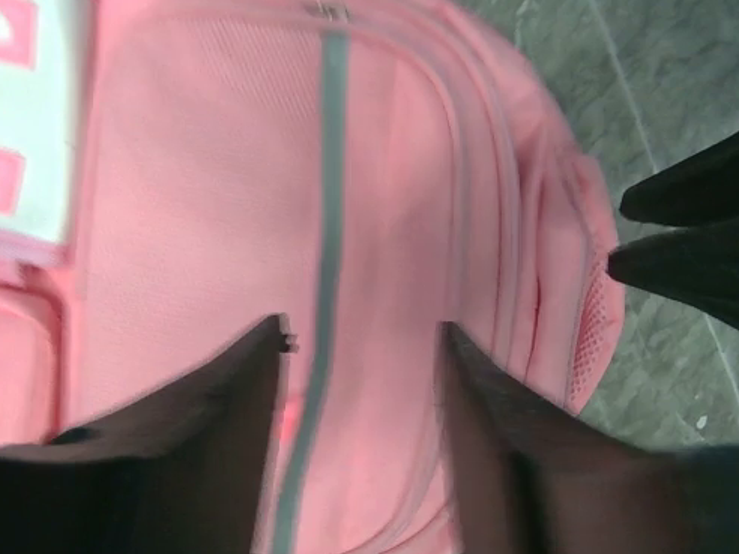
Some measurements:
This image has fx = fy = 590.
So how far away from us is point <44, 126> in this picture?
roughly 0.233 metres
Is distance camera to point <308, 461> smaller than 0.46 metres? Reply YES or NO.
YES
